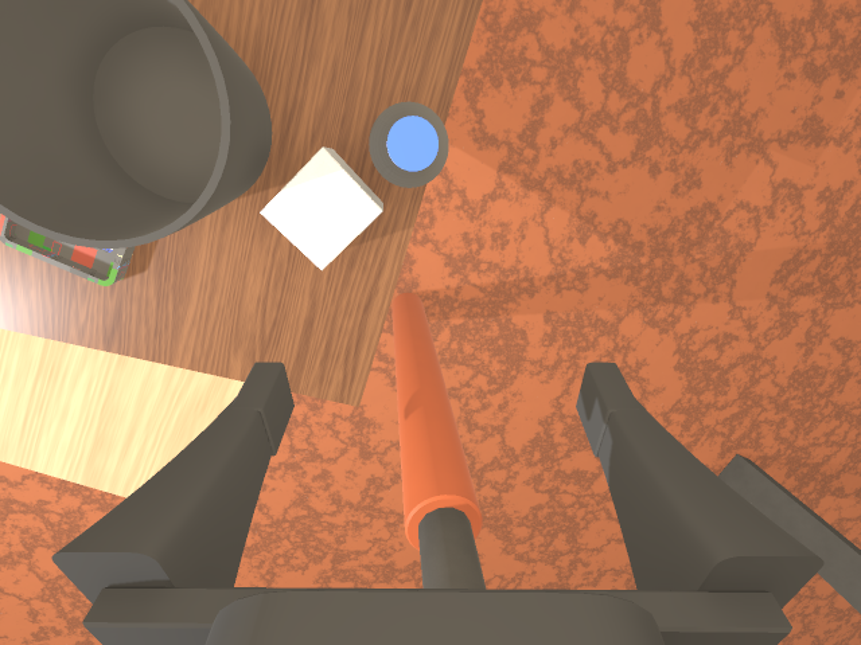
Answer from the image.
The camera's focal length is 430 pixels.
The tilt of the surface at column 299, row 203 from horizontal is 0°.
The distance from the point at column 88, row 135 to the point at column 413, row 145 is 25.6 cm.
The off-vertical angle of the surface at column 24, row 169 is 4°.
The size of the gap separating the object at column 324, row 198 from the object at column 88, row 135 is 1.9 cm.
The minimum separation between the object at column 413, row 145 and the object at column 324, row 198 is 1.7 cm.
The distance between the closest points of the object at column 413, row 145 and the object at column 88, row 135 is 7.4 cm.
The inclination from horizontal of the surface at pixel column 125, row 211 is 86°.
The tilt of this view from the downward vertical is 21°.
